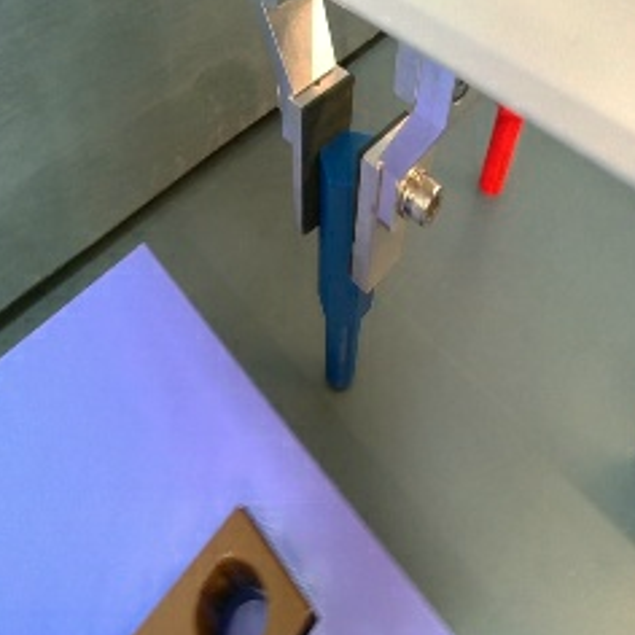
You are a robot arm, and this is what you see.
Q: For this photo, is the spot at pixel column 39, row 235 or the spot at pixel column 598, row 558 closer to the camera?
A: The spot at pixel column 598, row 558.
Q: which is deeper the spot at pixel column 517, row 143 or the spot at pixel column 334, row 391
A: The spot at pixel column 517, row 143.
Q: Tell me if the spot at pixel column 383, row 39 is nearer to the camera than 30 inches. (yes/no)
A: Yes.
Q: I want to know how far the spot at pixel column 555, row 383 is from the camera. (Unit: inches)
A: 8.3 inches.
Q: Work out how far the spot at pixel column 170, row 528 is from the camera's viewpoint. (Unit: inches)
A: 5.1 inches.
